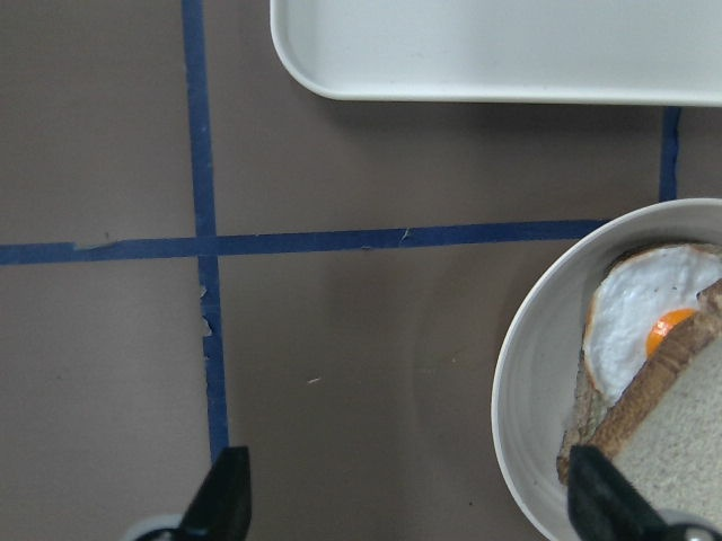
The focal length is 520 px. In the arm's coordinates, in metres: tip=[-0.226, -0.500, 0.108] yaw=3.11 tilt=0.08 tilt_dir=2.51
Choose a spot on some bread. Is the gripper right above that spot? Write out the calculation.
Bread: pixel (660, 434)
Spot straight below the gripper: (372, 348)
Error right in the image ≈ 0.132 m
Error up in the image ≈ -0.034 m
Image right, in the arm's axes = (cos(yaw), sin(yaw)) = (cos(3.11), sin(3.11)) = (-1.000, 0.032)
Image up, in the arm's axes = (-sin(yaw), cos(yaw)) = (-0.032, -1.000)
Move = error right × image right + error up × image up = 0.132 × (-1.000, 0.032) + (-0.034) × (-0.032, -1.000) = (-0.131, 0.038) m
Target = tip + move = (-0.226, -0.500) + (-0.131, 0.038) = (-0.357, -0.462) m
Length of the move = √((-0.131)² + 0.038²) = 0.136 m
Lined up (within 0.02 m)? 0.136 ≥ 0.02, so no
